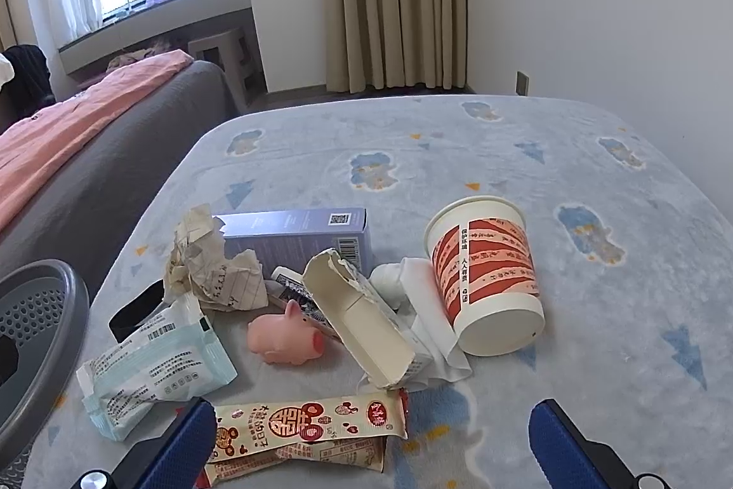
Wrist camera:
- Teleop here, how wide is the red-and-white paper cup seen at (x=476, y=241) so I can set the jaws?
a: 5.3 inches b: 2.3 inches c: 3.5 inches d: 8.0 inches
- b: 2.3 inches
- More than 2.6 inches wide: is that true of the torn carton seen at (x=381, y=344)?
a: Yes b: No
- b: No
- I'm curious how long the red-and-white paper cup seen at (x=476, y=241) is.
a: 3.9 inches b: 1.2 inches c: 7.2 inches d: 2.1 inches
- a: 3.9 inches
- Could you estimate how far the wipes pack seen at (x=174, y=359) is from the camera?
a: 8.5 inches b: 15.7 inches
- a: 8.5 inches
